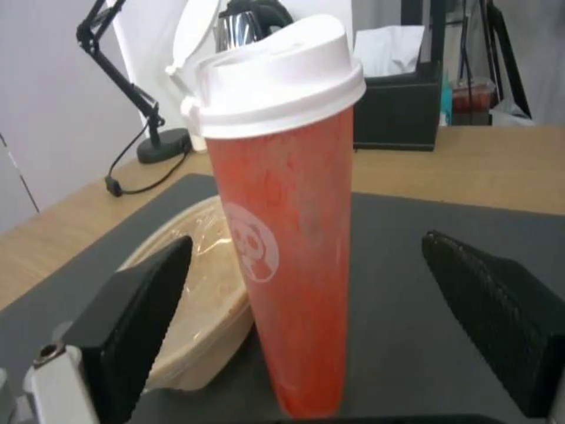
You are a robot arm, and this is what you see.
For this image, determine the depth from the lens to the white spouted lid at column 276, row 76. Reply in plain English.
The range from the camera to the white spouted lid at column 276, row 76 is 10.0 cm.
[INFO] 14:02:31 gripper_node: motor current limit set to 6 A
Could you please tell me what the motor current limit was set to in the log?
6 A
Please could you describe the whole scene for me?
A tall red cup with a white lid and a pale round logo stands on a dark mat, with a beige bowl beside it and a dark gripper finger on either side. Behind them is a light wooden surface with a black lamp base, a kettle and a black box with white tissue on it. The background is mostly pale grey and white.
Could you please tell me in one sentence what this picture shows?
A tall red cup with a white lid stands between two dark gripper fingers, next to a beige bowl on a dark mat.
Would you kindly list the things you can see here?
A red cup with a white lid, a beige bowl, a dark mat, a black desk lamp, a kettle, a black box with white tissue, and two gripper fingers.
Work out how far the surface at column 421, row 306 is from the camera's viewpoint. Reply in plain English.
The surface at column 421, row 306 appears at a camera distance of 26.4 cm.
